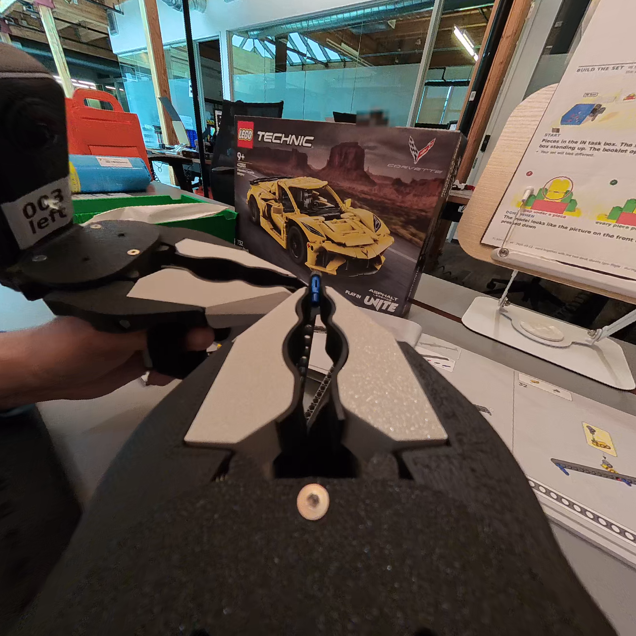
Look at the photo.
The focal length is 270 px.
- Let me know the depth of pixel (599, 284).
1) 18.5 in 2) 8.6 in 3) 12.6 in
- 3
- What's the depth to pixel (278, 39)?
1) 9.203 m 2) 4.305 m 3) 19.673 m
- 2
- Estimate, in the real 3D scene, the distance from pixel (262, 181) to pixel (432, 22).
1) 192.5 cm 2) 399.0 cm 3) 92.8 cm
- 2
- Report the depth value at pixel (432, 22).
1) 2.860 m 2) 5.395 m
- 1
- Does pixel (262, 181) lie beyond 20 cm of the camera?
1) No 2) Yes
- 2
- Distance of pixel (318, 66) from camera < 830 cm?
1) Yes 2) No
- 1
